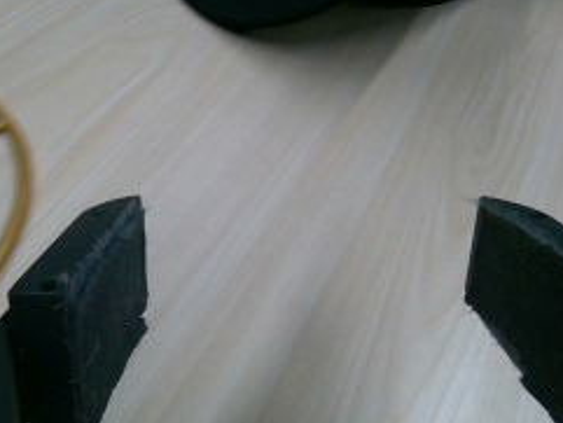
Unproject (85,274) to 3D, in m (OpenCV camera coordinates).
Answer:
(-0.029, 0.009, 0.073)

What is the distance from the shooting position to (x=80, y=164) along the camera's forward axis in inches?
7.88

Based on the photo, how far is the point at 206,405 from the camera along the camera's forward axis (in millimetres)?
154

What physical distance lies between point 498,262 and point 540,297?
0.012 m

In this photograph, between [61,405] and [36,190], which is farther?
[36,190]

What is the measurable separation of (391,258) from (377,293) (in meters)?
0.017

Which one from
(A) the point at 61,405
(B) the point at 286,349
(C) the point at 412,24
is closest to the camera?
(A) the point at 61,405

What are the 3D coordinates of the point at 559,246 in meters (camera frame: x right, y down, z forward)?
(0.043, 0.005, 0.080)

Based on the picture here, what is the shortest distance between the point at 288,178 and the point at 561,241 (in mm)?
137

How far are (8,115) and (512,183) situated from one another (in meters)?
0.220

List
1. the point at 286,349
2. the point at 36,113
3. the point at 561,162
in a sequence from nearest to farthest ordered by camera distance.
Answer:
the point at 286,349 < the point at 36,113 < the point at 561,162

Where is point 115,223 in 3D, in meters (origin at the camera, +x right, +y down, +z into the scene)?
(-0.029, 0.002, 0.086)

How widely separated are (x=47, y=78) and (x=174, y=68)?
0.190 ft

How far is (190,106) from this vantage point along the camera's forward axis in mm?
229

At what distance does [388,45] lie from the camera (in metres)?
0.278

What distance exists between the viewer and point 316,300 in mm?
180

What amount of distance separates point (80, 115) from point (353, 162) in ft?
0.397

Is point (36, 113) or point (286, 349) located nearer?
point (286, 349)

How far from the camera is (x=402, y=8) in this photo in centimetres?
30.3

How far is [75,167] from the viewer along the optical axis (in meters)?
0.199

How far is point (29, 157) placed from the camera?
19.8cm

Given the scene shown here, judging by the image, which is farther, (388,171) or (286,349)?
(388,171)

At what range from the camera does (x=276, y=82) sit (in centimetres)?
24.7
